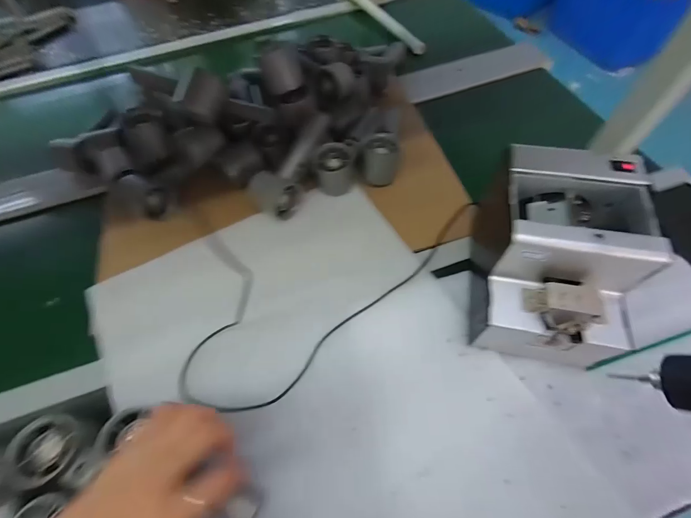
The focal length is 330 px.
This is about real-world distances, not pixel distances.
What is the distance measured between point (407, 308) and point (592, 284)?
0.609ft

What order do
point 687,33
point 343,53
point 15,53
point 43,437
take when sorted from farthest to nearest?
1. point 15,53
2. point 343,53
3. point 43,437
4. point 687,33

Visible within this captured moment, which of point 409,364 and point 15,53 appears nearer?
point 409,364

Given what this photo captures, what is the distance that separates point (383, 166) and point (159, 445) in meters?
0.418

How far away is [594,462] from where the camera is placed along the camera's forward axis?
30.6cm

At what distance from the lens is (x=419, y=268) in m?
0.422

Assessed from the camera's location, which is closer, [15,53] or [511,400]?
[511,400]

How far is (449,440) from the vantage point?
0.342 meters

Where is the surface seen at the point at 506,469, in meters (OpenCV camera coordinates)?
(0.156, 0.203, 0.315)

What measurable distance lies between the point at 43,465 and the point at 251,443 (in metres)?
0.193

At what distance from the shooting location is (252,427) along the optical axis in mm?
327

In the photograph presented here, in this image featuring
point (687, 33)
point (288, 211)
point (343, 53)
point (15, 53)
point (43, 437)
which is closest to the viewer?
point (687, 33)

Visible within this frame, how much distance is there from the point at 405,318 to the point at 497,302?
0.108 meters

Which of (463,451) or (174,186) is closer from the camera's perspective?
(463,451)

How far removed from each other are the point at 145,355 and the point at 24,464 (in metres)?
0.131

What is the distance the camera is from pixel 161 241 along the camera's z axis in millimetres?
503

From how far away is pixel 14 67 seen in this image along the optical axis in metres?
0.757

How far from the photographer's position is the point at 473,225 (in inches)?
17.77

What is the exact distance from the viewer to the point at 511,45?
67.9 cm

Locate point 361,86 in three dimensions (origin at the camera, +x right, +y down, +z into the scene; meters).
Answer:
(0.027, -0.292, 0.550)

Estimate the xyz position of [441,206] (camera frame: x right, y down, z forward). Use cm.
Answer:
(14.2, -7.7, 48.4)

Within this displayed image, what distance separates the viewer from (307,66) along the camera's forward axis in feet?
1.597

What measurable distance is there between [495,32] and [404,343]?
72.5 cm
